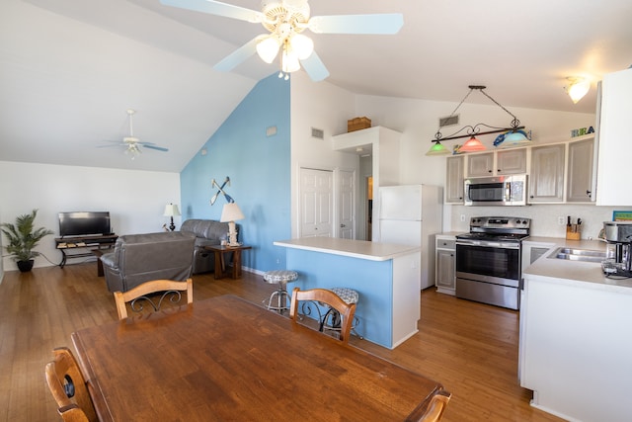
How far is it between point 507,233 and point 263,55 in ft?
13.9

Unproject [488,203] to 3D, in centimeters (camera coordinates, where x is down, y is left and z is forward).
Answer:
(-12, -255, 431)

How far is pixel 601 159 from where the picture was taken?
171cm

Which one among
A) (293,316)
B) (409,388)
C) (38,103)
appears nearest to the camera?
(409,388)

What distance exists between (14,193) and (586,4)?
31.1ft

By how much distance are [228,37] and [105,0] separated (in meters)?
1.44

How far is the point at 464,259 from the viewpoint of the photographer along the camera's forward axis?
420cm

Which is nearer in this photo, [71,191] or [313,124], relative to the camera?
[313,124]

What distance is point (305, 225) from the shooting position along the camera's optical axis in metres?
5.38

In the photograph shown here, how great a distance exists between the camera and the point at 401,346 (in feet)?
9.43

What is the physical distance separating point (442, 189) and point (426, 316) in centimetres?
231

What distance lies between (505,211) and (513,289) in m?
1.23

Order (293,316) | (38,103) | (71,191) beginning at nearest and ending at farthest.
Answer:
(293,316)
(38,103)
(71,191)

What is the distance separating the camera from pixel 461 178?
4.59 m

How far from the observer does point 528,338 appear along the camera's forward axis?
6.80ft

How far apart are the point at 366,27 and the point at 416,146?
13.4ft

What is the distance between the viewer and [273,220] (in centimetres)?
548

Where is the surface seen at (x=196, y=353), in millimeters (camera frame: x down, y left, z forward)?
(609, 514, 1249)

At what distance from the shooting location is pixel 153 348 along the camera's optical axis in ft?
4.27

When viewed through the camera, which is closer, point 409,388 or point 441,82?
point 409,388

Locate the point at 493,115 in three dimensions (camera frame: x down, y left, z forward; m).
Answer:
(-1.47, -2.72, 4.47)

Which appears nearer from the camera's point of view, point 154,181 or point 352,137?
point 352,137

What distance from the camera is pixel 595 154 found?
5.87ft
